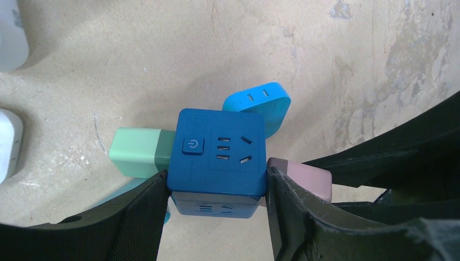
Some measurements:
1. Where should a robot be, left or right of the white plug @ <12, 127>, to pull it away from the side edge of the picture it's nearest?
right
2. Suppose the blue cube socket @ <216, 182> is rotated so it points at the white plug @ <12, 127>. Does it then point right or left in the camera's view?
left
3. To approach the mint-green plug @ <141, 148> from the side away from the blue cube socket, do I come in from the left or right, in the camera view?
left
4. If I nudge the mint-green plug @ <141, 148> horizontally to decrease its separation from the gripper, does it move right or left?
right
